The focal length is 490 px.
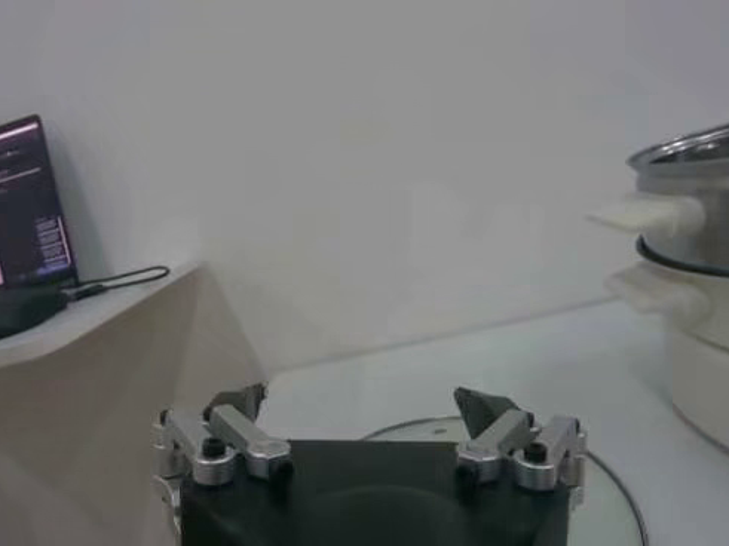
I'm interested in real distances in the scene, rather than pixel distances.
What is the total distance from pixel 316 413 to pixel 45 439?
551 millimetres

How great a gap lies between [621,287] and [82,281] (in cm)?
68.0

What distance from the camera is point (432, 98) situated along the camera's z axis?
649 mm

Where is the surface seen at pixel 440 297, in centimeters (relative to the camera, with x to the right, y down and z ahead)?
(10.5, 3.5, 69.4)

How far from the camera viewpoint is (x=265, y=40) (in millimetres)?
651

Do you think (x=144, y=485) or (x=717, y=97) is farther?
(x=144, y=485)

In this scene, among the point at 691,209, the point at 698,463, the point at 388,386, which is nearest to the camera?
the point at 691,209

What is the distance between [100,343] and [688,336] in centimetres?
76.4

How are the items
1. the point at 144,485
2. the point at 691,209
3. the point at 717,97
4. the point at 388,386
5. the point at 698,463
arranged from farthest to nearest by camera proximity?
the point at 144,485 > the point at 717,97 > the point at 388,386 > the point at 698,463 > the point at 691,209

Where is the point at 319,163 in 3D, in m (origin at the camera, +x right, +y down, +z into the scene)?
(-0.062, -0.150, 0.675)

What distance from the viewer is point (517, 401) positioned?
48.6cm

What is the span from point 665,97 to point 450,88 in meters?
0.267

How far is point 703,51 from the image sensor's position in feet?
2.042

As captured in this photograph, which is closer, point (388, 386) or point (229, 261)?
point (388, 386)

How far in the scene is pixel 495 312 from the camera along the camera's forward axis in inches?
27.19

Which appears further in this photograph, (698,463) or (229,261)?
(229,261)

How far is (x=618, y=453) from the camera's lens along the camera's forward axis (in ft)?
1.244

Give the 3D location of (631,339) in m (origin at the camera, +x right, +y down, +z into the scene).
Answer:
(0.296, 0.074, 0.556)

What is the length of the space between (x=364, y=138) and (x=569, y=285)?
0.342 m

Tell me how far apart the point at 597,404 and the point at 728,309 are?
167 mm

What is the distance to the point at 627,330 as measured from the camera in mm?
582

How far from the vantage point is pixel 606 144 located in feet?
2.117

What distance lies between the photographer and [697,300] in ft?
1.070
